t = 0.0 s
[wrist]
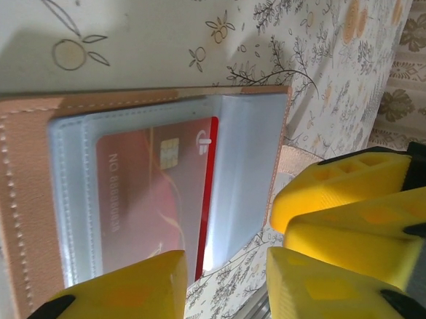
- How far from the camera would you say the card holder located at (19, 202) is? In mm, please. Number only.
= 73
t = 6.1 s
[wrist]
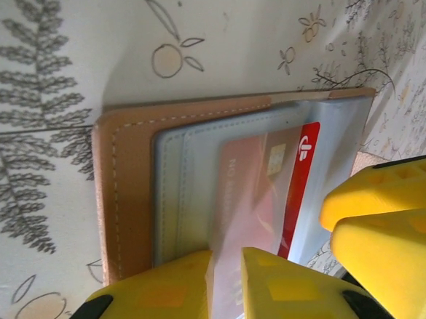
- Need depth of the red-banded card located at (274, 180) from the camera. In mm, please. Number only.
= 105
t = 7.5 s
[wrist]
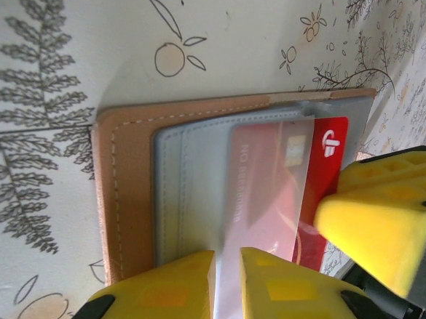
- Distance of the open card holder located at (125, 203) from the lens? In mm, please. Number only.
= 69
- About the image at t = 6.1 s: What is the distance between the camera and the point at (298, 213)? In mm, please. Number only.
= 133
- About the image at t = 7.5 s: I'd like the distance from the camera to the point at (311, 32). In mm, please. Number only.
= 104
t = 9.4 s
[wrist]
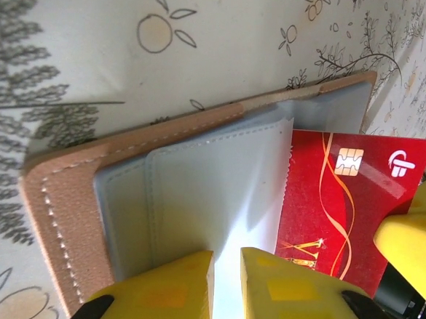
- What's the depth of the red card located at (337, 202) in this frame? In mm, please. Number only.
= 111
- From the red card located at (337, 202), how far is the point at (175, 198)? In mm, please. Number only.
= 69
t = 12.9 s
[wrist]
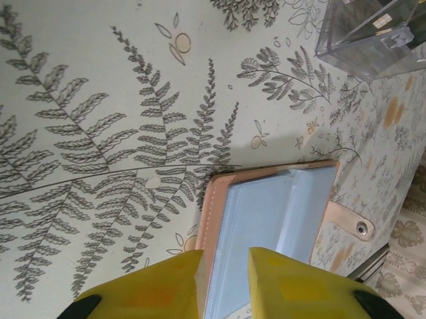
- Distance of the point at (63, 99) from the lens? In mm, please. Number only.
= 88
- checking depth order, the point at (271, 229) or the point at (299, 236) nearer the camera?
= point at (271, 229)
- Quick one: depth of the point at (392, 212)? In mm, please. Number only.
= 551
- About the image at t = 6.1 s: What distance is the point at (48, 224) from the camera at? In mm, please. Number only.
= 62
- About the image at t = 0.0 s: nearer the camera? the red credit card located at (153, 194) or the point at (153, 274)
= point at (153, 274)
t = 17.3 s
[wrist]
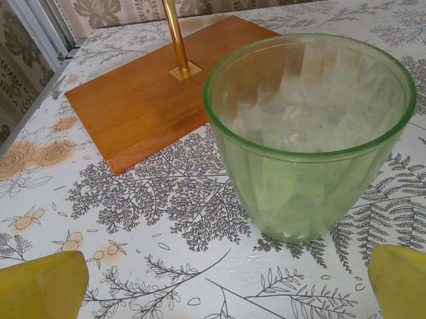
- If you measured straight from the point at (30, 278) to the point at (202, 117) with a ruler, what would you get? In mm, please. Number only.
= 183
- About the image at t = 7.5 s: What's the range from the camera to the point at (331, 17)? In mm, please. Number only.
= 110
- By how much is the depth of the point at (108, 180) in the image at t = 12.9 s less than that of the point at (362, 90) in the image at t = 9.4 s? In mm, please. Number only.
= 28
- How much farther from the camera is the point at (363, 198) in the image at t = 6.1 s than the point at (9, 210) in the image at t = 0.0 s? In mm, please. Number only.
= 49
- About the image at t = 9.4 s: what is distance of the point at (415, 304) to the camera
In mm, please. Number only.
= 321
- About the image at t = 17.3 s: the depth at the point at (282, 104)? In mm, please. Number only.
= 159
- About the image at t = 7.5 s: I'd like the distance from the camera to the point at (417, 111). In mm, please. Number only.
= 300
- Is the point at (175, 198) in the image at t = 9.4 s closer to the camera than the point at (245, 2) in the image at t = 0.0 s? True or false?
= True.
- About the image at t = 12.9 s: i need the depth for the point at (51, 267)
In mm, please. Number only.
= 103
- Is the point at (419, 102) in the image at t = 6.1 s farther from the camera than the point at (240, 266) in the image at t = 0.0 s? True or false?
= True.
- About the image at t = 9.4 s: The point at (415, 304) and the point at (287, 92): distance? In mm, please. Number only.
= 360
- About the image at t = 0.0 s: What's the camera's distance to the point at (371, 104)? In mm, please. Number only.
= 468
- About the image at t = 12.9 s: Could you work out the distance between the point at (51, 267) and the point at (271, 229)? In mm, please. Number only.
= 133
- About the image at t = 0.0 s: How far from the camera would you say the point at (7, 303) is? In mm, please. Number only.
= 83
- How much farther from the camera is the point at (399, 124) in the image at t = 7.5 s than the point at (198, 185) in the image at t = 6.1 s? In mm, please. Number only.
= 180
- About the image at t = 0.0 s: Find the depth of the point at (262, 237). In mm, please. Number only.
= 240
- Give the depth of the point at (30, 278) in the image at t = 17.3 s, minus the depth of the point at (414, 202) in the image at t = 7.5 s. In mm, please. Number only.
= -22
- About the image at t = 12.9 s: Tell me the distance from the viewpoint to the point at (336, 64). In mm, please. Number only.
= 195
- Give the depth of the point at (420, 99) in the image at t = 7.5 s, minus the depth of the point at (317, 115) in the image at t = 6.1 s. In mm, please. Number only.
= 177
